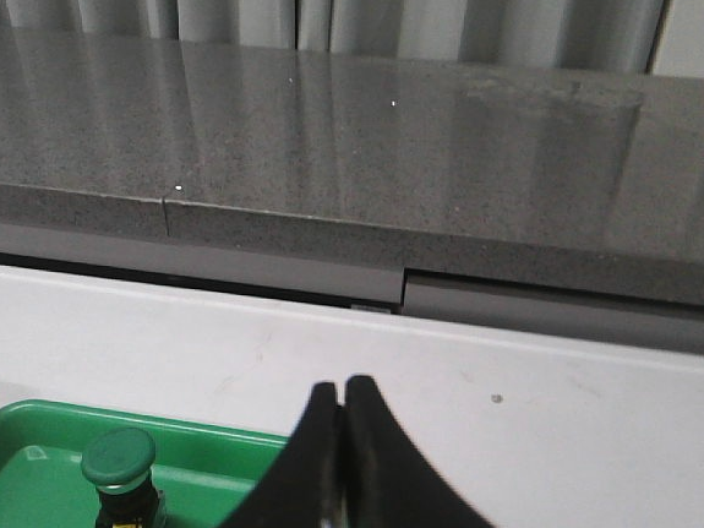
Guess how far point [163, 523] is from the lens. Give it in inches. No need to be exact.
Approx. 14 inches.
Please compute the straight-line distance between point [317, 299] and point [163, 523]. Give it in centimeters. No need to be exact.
Approx. 27 centimeters.
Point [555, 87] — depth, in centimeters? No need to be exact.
Approx. 89 centimeters.
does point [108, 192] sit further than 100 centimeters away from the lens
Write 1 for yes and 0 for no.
0
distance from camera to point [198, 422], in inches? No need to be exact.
Approx. 18 inches.
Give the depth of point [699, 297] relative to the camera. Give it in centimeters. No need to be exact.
Approx. 51 centimeters.
